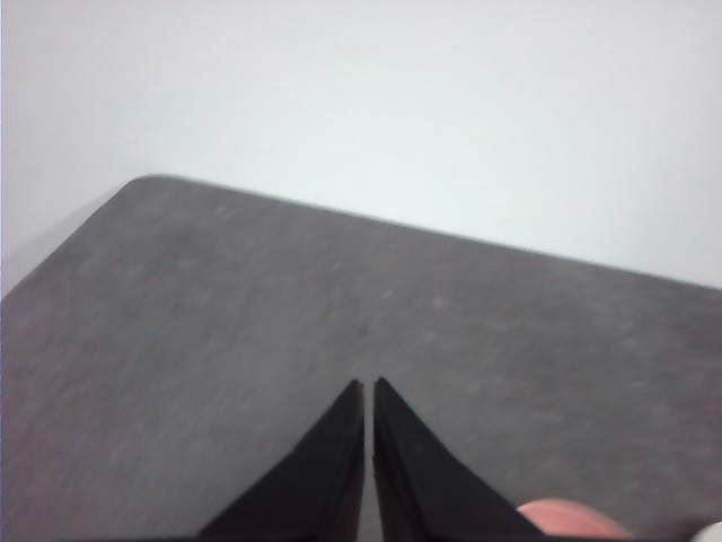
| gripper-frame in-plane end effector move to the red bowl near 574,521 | 140 mm to the right, then 214 mm down |
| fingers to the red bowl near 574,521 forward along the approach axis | 167 mm |
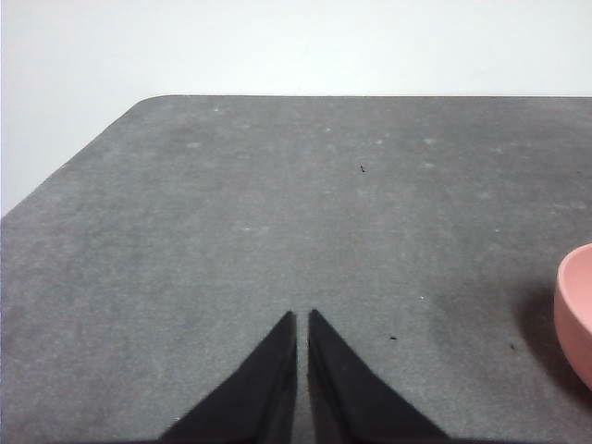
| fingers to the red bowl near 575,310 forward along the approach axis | 77 mm |
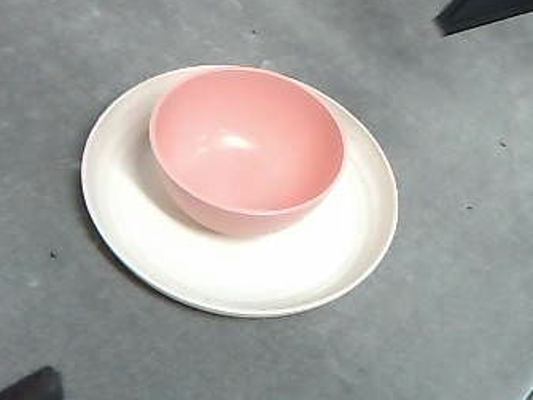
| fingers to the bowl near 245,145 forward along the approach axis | 378 mm |
